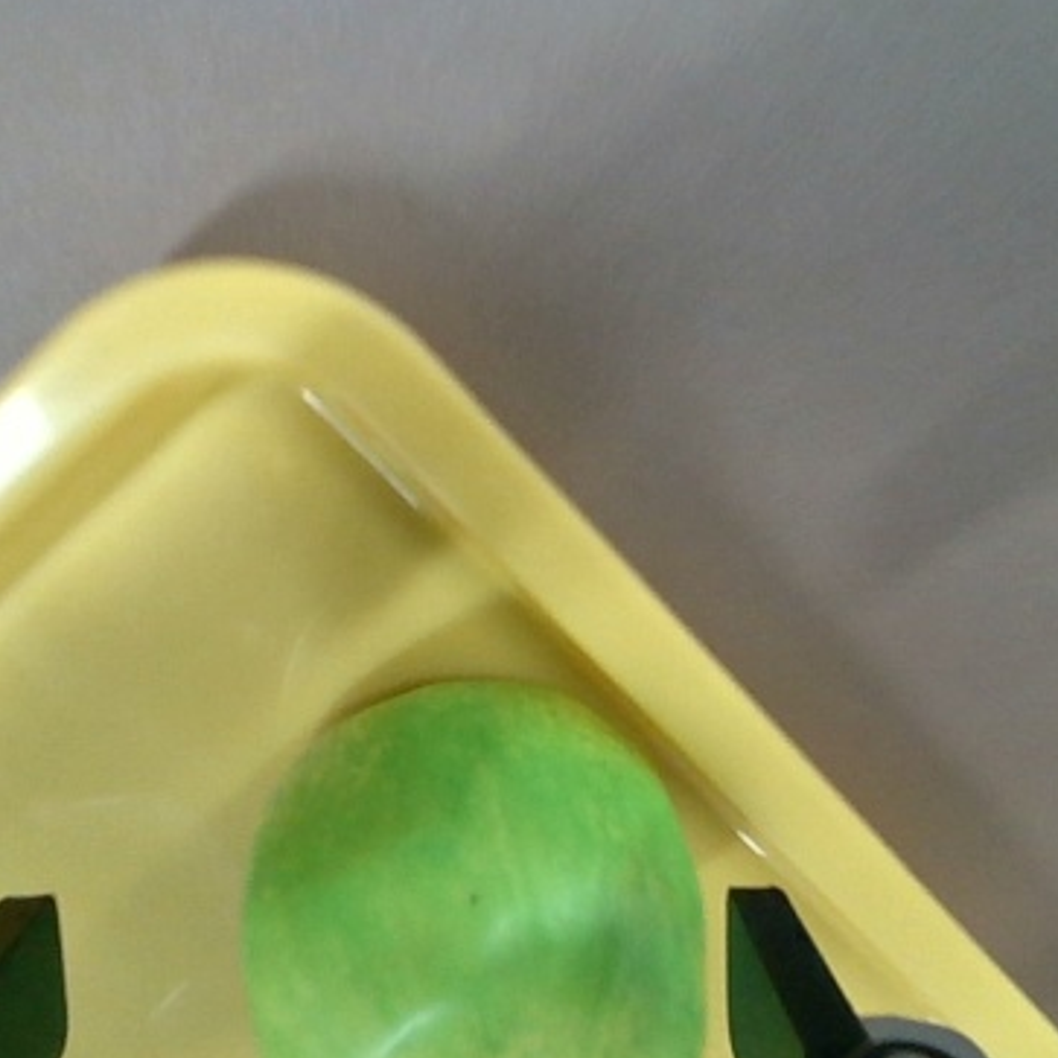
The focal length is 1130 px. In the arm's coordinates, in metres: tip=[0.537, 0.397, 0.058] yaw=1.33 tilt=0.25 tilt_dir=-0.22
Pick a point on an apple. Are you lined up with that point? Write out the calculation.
Apple: pixel (473, 904)
Spot straight below the gripper: (395, 913)
Error right in the picture ≈ 0.011 m
Error up in the picture ≈ 0.004 m
Picture right, in the arm's axes = (cos(yaw), sin(yaw)) = (cos(1.33), sin(1.33)) = (0.238, 0.971)
Picture up, in the arm's axes = (-sin(yaw), cos(yaw)) = (-0.971, 0.238)
Move = error right × picture right + error up × picture up = 0.011 × (0.238, 0.971) + 0.004 × (-0.971, 0.238) = (-0.001, 0.012) m
New position = tip + move = (0.537, 0.397) + (-0.001, 0.012) = (0.536, 0.409) m
Length of the move = √((-0.001)² + 0.012²) = 0.012 m
Lined up (within 0.02 m)? 0.012 < 0.02, so yes
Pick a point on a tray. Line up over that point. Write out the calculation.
Tray: pixel (234, 520)
Spot straight below the gripper: (395, 913)
Error right in the picture ≈ -0.028 m
Error up in the picture ≈ 0.040 m
Picture right, in the arm's axes = (cos(yaw), sin(yaw)) = (cos(1.33), sin(1.33)) = (0.238, 0.971)
Picture up, in the arm's axes = (-sin(yaw), cos(yaw)) = (-0.971, 0.238)
Move = error right × picture right + error up × picture up = -0.028 × (0.238, 0.971) + 0.040 × (-0.971, 0.238) = (-0.046, -0.018) m
New position = tip + move = (0.537, 0.397) + (-0.046, -0.018) = (0.491, 0.379) m
Length of the move = √((-0.046)² + (-0.018)²) = 0.049 m
Lined up before the move (within 0.02 m)? 0.049 ≥ 0.02, so no
